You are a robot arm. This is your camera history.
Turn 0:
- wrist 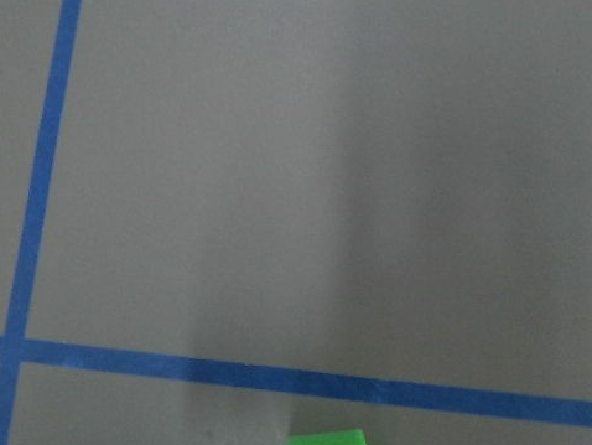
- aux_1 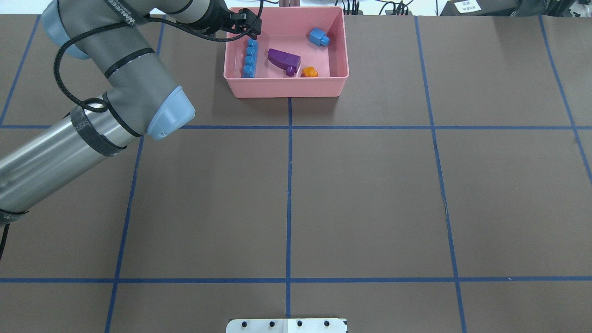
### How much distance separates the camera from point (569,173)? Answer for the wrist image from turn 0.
0.252 meters

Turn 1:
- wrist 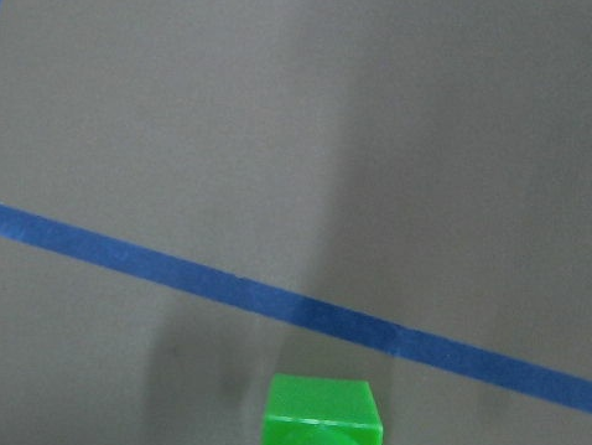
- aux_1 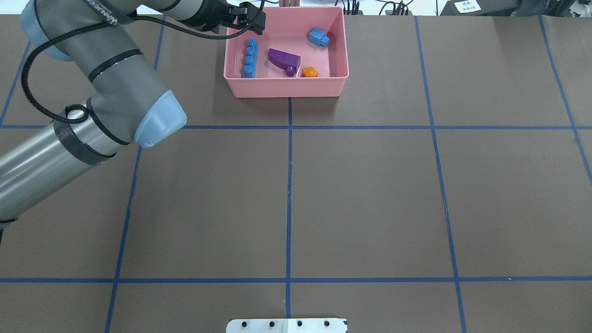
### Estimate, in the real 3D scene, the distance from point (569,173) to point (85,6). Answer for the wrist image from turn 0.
0.239 meters

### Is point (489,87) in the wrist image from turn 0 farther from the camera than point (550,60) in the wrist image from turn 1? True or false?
true

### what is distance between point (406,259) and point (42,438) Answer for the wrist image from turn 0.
0.175 meters

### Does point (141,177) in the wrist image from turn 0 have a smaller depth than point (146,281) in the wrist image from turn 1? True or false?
false

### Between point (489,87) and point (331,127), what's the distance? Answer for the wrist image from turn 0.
0.073 meters

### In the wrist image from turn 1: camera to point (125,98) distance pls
0.184 meters

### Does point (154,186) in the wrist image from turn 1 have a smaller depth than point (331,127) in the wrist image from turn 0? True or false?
true

